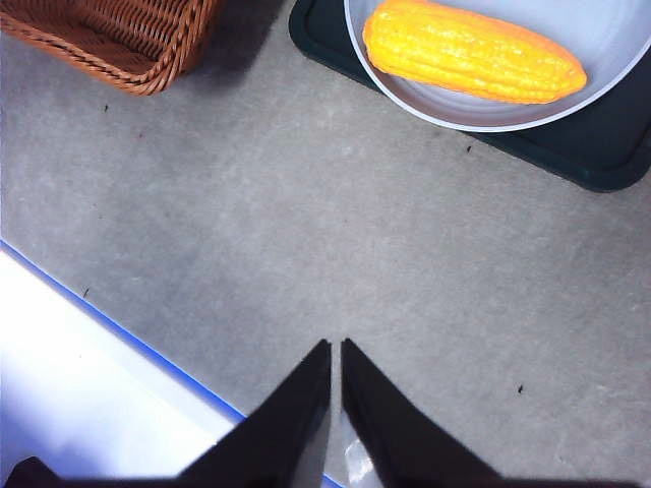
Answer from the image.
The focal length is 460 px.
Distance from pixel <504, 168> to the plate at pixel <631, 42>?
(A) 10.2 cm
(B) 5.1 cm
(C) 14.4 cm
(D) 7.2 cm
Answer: (A)
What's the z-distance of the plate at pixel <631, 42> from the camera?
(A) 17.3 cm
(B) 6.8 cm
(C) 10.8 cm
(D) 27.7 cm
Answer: (D)
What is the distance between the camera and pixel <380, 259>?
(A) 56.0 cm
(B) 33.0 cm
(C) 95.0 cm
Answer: (B)
